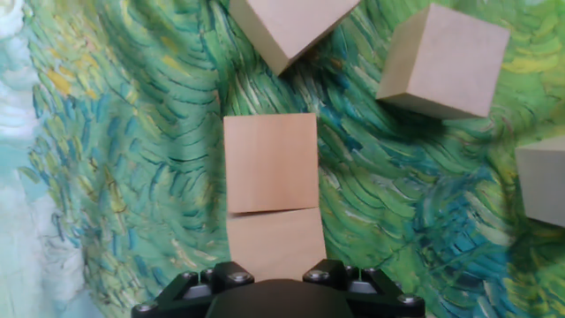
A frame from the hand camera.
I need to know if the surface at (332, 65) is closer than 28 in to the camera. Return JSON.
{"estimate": true}

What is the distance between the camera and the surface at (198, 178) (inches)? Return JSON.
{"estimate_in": 11.4}

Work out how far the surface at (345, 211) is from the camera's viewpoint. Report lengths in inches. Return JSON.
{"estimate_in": 12.3}

